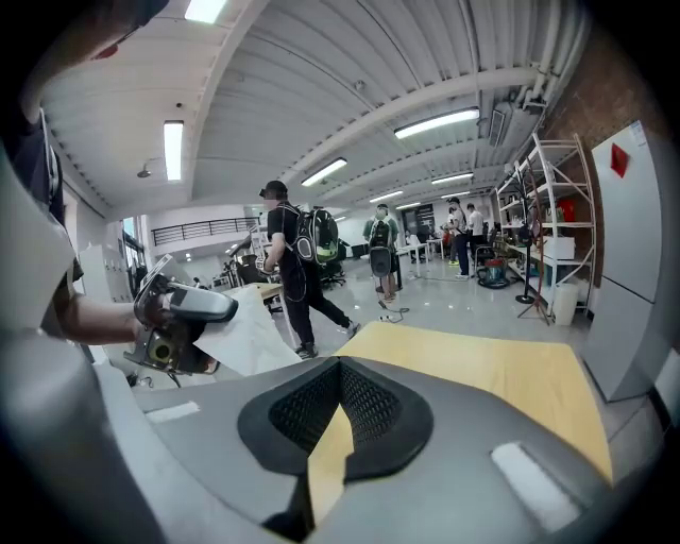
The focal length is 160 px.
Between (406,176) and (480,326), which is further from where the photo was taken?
(406,176)

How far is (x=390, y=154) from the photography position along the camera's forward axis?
2.973m

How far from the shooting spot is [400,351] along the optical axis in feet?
1.266

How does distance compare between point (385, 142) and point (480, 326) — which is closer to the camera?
point (480, 326)

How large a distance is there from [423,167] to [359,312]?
14.034ft

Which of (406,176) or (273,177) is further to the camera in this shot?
(406,176)

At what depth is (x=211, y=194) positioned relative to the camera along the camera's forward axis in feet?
9.531

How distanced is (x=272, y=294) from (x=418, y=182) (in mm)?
5847

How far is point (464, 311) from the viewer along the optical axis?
1711 mm

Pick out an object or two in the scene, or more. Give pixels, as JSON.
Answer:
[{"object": "tissue", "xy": [250, 334]}]

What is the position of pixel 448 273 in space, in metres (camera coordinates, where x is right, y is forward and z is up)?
(2.616, 3.428, 0.065)

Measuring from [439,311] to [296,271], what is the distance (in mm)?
1822

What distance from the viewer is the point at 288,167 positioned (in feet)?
9.453

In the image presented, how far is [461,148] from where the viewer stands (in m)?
2.450

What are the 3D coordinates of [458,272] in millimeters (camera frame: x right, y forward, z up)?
(2848, 3352, 91)

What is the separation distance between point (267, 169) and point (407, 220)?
511.0 centimetres

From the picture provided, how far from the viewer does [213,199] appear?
3.015m

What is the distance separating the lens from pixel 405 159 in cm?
321.2
